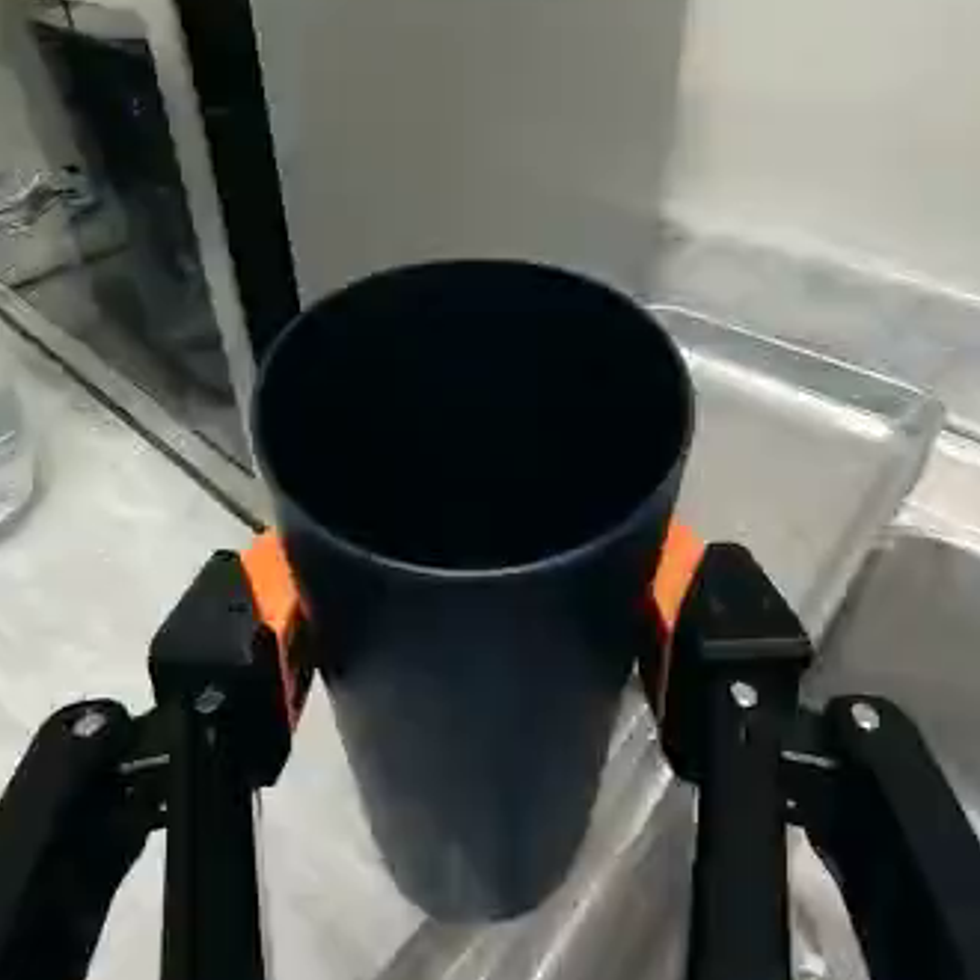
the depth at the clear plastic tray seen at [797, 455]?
0.486m

